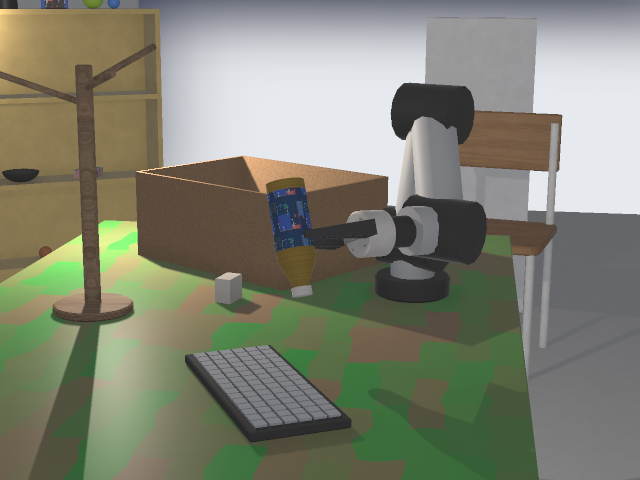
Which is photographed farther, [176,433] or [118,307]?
[118,307]

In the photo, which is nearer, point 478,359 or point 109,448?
point 109,448

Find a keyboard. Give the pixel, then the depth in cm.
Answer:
(265, 393), 139.5 cm

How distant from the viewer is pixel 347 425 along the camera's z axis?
1.326m

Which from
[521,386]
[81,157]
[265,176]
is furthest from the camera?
[265,176]

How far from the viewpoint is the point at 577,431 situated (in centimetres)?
321.6

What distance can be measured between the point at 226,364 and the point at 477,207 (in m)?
0.502

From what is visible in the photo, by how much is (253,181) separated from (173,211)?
30.3 centimetres

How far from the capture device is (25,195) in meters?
3.908

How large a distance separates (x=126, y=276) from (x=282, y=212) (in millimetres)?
542

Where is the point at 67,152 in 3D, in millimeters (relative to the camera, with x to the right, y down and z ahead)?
(-914, -317, 3938)

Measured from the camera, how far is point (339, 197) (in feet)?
6.614

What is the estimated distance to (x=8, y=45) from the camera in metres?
3.777

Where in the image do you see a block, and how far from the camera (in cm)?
[228, 288], 184.5 cm

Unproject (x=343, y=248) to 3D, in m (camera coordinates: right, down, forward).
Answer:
(0.044, 0.016, 2.048)

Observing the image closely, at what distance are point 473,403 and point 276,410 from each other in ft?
0.864

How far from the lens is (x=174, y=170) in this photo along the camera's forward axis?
2.223 metres

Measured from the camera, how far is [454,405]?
1406 mm

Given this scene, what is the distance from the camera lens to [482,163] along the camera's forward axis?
3923 millimetres
